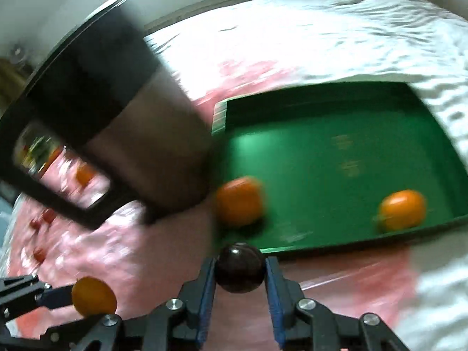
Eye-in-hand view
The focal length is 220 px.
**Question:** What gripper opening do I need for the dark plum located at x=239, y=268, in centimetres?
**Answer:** about 2.7cm

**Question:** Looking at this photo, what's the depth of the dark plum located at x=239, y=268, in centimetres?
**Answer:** about 10.6cm

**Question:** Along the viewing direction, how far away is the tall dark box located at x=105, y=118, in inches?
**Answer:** about 5.2in

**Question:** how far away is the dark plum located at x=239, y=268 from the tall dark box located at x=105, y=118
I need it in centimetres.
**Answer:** about 14.3cm

